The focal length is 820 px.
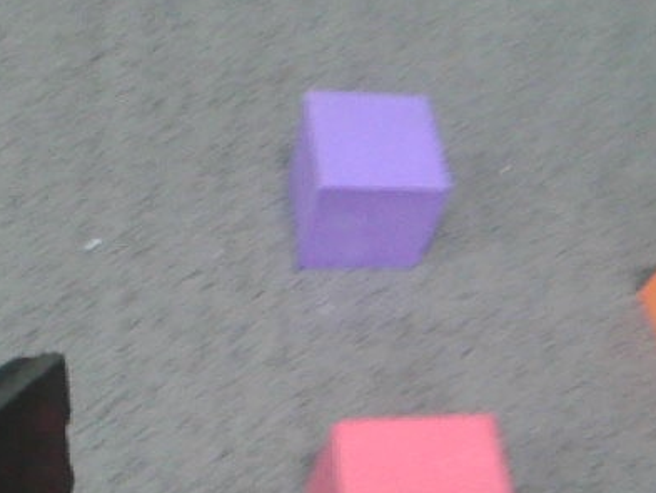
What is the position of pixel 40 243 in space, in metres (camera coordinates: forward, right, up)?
(0.381, -0.130, 0.002)

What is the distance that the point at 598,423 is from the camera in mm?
370

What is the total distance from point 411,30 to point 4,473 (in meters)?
0.483

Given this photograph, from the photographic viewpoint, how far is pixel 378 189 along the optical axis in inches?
14.01

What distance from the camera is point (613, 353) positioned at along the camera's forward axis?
39.6 cm

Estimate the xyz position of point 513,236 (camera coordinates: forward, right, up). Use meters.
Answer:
(0.432, 0.099, 0.005)

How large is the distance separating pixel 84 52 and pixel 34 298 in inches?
6.50

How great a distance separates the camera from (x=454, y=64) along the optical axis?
0.515 m

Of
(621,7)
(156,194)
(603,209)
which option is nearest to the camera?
(156,194)

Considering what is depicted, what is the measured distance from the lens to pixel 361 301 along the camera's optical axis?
0.390 m

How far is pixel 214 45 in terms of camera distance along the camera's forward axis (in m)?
0.486

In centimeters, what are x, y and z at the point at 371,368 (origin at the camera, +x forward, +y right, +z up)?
(36.8, 2.0, -5.4)

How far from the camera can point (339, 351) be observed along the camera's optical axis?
0.370 m

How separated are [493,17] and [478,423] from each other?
348mm

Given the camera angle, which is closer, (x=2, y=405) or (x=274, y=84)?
(x=2, y=405)

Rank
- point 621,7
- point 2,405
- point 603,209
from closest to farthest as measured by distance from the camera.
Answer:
1. point 2,405
2. point 603,209
3. point 621,7

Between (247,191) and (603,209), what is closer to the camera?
(247,191)

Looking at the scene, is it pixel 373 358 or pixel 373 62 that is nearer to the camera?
pixel 373 358

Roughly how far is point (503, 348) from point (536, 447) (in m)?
0.049

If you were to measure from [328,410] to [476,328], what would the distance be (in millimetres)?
87

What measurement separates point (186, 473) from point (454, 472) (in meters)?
0.109

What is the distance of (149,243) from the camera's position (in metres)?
0.391

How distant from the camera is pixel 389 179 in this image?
0.359 m
